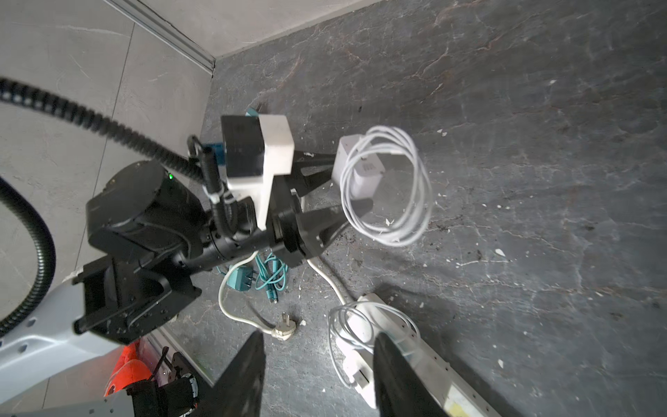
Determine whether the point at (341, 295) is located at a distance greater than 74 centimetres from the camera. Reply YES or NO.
NO
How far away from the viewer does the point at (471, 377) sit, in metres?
0.251 metres
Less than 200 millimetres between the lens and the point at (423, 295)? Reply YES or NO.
NO
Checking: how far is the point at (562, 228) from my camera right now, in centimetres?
22.7 centimetres
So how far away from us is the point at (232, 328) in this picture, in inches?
18.4 inches
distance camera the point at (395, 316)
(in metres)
0.287 metres
